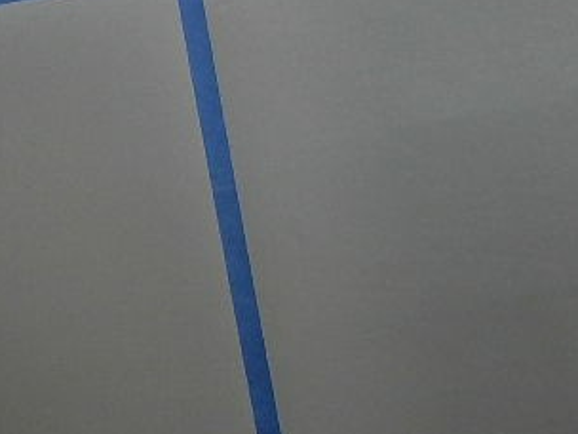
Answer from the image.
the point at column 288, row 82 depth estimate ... 35.0 cm
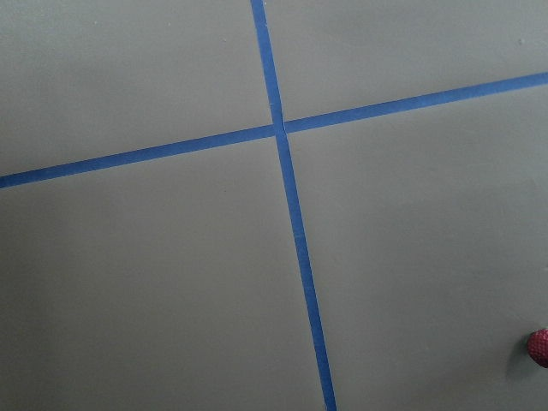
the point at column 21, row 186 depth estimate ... 34.4 cm
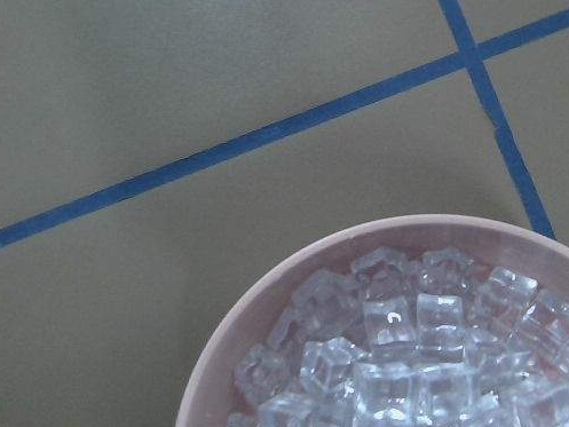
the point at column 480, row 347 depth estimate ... 23.9 cm
